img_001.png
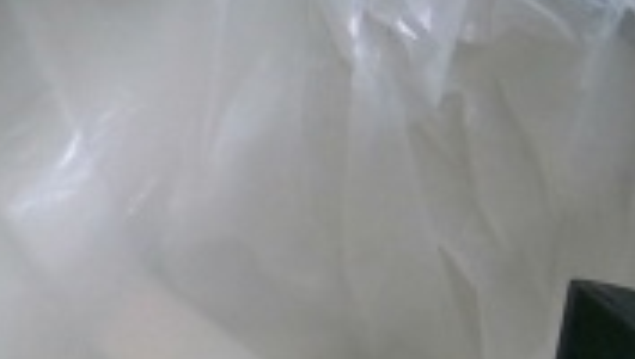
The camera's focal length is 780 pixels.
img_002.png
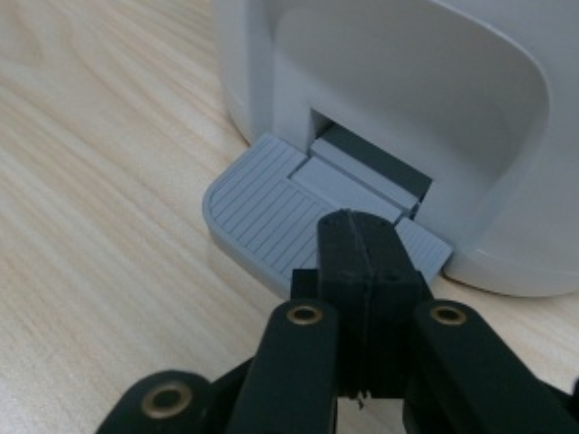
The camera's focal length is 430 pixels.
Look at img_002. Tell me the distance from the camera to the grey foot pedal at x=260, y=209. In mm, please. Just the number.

124

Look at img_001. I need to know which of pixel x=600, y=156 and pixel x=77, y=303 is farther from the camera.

pixel x=77, y=303

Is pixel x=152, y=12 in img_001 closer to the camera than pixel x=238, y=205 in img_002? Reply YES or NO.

NO.

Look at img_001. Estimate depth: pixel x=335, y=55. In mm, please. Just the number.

237

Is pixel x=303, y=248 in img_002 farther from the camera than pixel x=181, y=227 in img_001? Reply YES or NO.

NO.

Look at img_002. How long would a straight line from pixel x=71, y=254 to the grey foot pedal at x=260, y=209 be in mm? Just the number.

56

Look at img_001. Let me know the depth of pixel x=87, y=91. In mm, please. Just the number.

263

